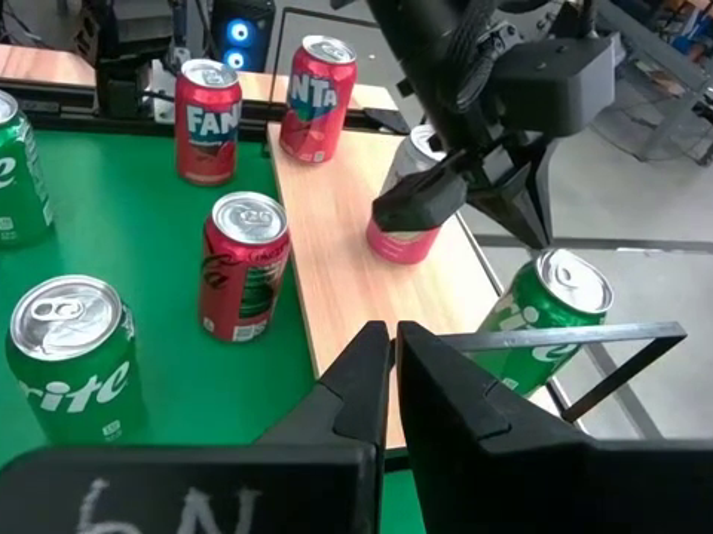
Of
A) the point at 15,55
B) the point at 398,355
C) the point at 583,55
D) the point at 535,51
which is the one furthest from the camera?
the point at 15,55

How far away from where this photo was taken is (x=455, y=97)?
0.882 ft

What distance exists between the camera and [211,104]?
1.510ft

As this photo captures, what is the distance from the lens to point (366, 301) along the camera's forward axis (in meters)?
0.42

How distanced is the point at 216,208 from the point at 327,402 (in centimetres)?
29.9

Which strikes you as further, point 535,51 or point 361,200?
point 361,200

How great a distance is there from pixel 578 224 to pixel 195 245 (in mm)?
2150

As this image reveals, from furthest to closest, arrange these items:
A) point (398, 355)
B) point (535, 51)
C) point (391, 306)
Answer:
point (391, 306) > point (535, 51) > point (398, 355)

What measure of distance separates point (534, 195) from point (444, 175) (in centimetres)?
8.6

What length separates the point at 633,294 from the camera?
199.7 centimetres

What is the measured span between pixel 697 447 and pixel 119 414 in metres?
0.33

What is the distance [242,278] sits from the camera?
34.9 cm

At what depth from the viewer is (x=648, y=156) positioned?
295.6 centimetres

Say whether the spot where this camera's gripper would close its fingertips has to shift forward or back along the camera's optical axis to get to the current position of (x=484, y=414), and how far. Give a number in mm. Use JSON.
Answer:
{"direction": "back", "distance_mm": 44}

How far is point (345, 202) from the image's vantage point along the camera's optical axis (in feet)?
1.67

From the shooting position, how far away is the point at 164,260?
0.45m

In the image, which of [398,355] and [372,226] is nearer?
[398,355]

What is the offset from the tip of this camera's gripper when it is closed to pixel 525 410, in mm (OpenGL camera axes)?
(13, -2, 42)

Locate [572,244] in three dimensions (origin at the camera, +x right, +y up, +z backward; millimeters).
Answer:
(951, 102, -2127)

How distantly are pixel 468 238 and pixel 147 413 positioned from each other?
381mm

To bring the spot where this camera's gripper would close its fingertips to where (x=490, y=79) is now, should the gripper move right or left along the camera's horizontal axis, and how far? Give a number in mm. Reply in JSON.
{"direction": "right", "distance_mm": 64}

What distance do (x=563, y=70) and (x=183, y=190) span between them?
40.7 centimetres

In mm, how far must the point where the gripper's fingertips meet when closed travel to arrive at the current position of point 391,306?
320

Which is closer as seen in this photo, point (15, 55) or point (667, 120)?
point (15, 55)

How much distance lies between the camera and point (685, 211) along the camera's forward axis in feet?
8.60

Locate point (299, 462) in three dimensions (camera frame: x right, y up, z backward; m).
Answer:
(-0.004, -0.014, -0.035)

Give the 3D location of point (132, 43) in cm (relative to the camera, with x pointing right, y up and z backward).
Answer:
(-22.6, 22.6, -48.3)
